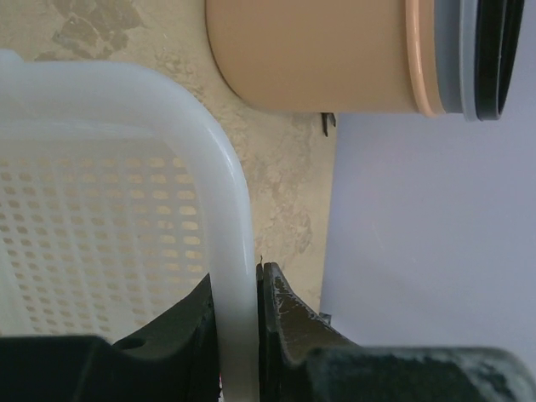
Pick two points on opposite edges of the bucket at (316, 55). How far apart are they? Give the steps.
Actual span: about 33.7 cm
Edges: (215, 60), (513, 60)
Span in pixels = 513 - 215 = 298 px
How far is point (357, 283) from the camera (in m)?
0.757
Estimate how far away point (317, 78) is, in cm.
37.4
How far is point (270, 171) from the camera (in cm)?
56.1
